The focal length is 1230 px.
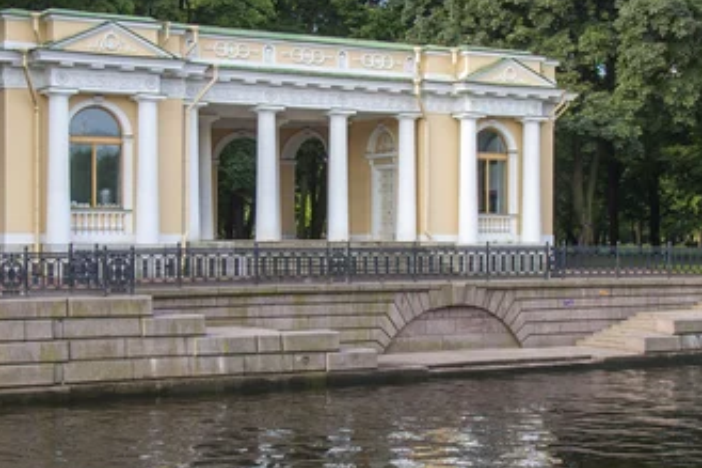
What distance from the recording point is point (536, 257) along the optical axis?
31.1m

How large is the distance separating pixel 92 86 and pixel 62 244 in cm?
362

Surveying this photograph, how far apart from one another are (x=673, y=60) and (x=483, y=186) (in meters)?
10.8

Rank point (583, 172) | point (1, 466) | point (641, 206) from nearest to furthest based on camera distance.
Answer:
point (1, 466)
point (583, 172)
point (641, 206)

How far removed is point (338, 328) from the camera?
87.0 feet

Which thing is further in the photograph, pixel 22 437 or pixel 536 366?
pixel 536 366

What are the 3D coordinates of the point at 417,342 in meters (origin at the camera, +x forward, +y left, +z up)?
(27.92, -1.51, -2.48)

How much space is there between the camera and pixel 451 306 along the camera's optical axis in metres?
28.3

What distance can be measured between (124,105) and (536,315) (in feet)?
35.9

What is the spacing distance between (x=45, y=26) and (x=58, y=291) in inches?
307

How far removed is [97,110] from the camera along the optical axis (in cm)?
2821

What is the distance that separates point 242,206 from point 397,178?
21.8m

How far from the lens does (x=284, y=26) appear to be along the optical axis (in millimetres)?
47326

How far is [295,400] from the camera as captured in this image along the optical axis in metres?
21.8

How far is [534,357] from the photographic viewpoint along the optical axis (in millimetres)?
27417

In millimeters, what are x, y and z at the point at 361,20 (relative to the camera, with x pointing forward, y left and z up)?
(48916, -422, 8465)

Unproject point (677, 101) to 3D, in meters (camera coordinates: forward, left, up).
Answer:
(41.34, -10.95, 4.43)

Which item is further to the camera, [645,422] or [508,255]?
[508,255]

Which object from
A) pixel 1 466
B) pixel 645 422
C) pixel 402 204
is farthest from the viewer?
pixel 402 204

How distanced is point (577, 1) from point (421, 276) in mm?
17757

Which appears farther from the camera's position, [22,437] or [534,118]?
[534,118]

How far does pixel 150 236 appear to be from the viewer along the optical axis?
2848 cm

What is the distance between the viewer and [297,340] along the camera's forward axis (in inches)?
927
